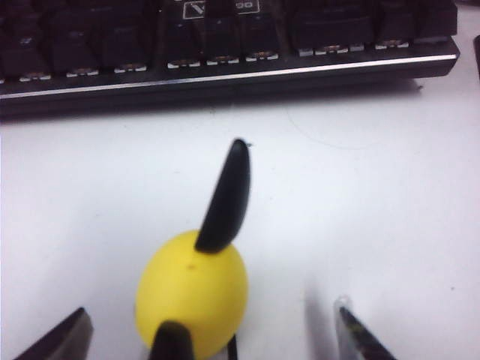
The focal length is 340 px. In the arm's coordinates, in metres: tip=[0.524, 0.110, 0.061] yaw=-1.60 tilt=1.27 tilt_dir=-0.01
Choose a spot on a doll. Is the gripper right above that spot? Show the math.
Doll: at (191, 299)
Spot straight below the gripper: (212, 311)
Error right in the picture ≈ -0.002 m
Error up in the picture ≈ -0.004 m
Picture right, in the arm's axes = (cos(yaw), sin(yaw)) = (cos(-1.60), sin(-1.60)) = (-0.029, -1.000)
Picture up, in the arm's axes = (-sin(yaw), cos(yaw)) = (1.000, -0.029)
Move = error right × picture right + error up × picture up = -0.002 × (-0.029, -1.000) + (-0.004) × (1.000, -0.029) = (-0.004, 0.002) m
New position = tip + move = (0.524, 0.110) + (-0.004, 0.002) = (0.520, 0.112) m
Distance to move = √((-0.004)² + 0.002²) = 0.004 m
Lined up (within 0.02 m)? 0.004 < 0.02, so yes
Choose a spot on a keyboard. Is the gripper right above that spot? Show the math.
Keyboard: at (225, 44)
Spot straight below the gripper: (212, 311)
Error right in the picture ≈ -0.002 m
Error up in the picture ≈ 0.120 m
Picture right, in the arm's axes = (cos(yaw), sin(yaw)) = (cos(-1.60), sin(-1.60)) = (-0.029, -1.000)
Picture up, in the arm's axes = (-sin(yaw), cos(yaw)) = (1.000, -0.029)
Move = error right × picture right + error up × picture up = -0.002 × (-0.029, -1.000) + 0.120 × (1.000, -0.029) = (0.120, -0.001) m
New position = tip + move = (0.524, 0.110) + (0.120, -0.001) = (0.644, 0.109) m
Distance to move = √(0.120² + (-0.001)²) = 0.120 m
Lined up (within 0.02 m)? 0.120 ≥ 0.02, so no
